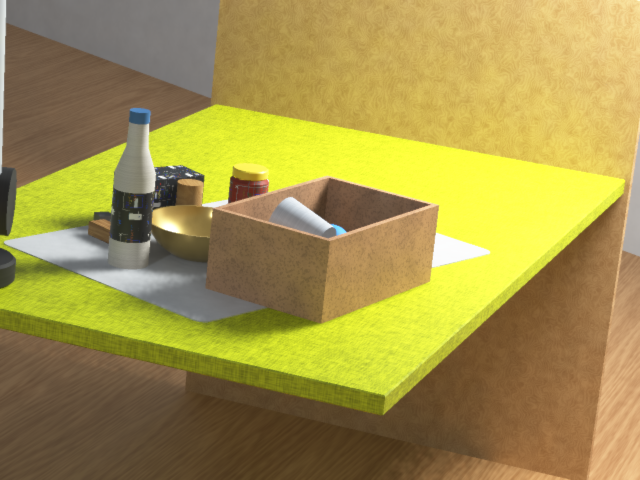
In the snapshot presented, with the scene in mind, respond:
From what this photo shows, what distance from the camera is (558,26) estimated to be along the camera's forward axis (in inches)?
155.23

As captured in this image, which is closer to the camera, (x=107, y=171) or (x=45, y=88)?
(x=107, y=171)

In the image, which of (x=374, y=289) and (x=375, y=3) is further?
(x=375, y=3)

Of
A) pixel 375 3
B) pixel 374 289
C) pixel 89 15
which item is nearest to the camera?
pixel 374 289

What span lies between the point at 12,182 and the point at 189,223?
15.47 inches

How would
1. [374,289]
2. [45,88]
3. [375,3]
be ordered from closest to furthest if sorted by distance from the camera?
[374,289]
[375,3]
[45,88]

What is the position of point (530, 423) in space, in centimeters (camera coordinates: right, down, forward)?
(40.8, 35.6, 414.1)

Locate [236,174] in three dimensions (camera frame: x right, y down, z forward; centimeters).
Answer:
(-13.1, -10.3, 335.7)

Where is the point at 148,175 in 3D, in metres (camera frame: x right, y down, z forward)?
(-0.248, -0.093, 3.084)

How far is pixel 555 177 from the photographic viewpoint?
3.927 meters

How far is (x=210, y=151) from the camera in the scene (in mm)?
3850

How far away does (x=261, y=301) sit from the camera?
3.012 meters

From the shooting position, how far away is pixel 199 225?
10.753ft

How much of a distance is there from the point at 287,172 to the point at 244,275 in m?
0.761

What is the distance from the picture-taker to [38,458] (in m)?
3.970

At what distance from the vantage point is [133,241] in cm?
310.2

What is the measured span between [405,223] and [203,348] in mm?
429

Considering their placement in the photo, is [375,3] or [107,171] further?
[375,3]

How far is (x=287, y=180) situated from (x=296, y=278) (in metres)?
0.752

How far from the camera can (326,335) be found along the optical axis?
292.1cm

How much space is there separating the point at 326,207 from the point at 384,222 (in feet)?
0.796

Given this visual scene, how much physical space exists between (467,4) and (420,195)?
0.479 meters

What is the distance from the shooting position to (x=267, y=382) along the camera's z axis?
2770mm
